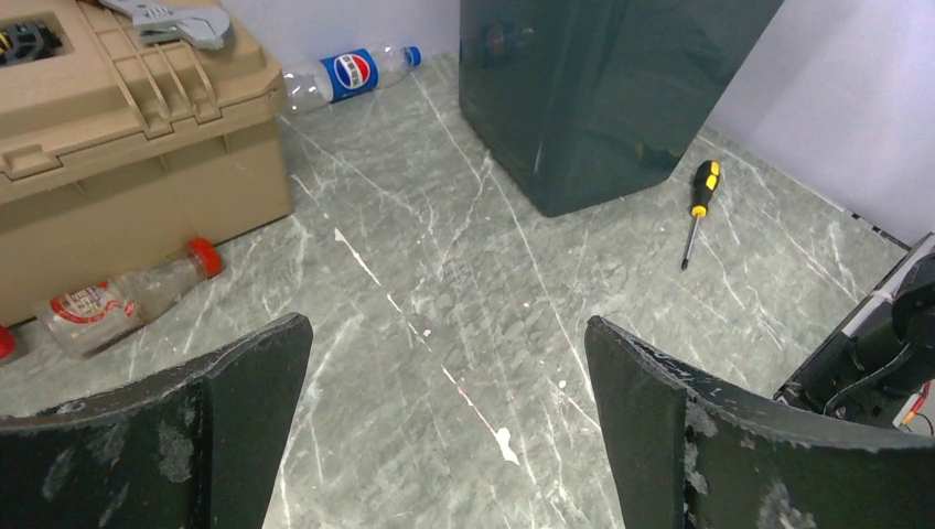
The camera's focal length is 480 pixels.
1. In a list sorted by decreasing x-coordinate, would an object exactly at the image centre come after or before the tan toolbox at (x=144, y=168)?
before
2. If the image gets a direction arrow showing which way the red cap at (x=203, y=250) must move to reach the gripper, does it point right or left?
right
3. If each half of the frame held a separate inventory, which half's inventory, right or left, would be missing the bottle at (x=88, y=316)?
right
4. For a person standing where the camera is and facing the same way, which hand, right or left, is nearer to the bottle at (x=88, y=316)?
left
